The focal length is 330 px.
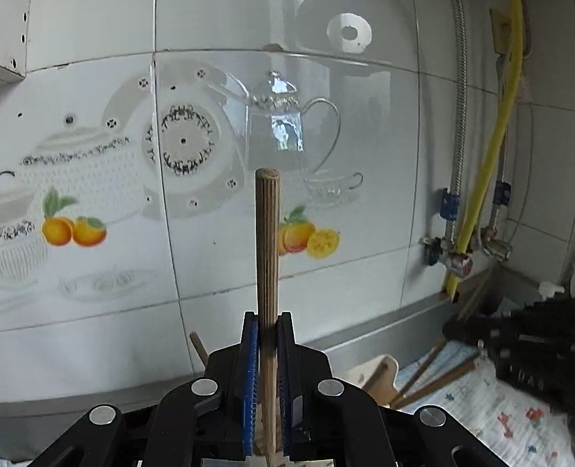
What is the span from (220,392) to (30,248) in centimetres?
28.4

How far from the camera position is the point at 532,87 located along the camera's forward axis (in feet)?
1.540

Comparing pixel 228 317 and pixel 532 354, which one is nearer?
pixel 532 354

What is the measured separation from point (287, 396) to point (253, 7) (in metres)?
0.331

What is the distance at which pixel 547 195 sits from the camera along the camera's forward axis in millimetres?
503

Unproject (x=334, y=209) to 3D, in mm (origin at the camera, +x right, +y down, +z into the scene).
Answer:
(56, -28, 386)

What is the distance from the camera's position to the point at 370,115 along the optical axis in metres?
0.368

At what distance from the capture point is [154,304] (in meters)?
0.321

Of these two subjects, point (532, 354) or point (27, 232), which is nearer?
point (532, 354)

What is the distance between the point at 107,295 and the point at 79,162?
0.443 feet

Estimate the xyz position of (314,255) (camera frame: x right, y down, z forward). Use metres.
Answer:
(0.032, 0.026, 0.392)

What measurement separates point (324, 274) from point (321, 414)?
341 mm

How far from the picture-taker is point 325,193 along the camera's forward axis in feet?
1.223

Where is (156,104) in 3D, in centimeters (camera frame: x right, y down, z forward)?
(-11.6, -11.7, 26.4)

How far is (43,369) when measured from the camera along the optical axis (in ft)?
0.910

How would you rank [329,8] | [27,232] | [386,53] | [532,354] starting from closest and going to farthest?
[532,354] < [27,232] < [329,8] < [386,53]

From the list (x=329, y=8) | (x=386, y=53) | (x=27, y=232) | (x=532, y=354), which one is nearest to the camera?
(x=532, y=354)

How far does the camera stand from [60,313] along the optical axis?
0.274 m

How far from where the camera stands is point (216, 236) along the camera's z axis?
0.330 meters

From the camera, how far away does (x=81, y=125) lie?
9.36 inches

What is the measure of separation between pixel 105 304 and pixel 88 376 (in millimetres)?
104

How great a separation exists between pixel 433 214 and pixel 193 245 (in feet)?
1.161

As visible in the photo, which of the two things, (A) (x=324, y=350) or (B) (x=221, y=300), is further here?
(A) (x=324, y=350)
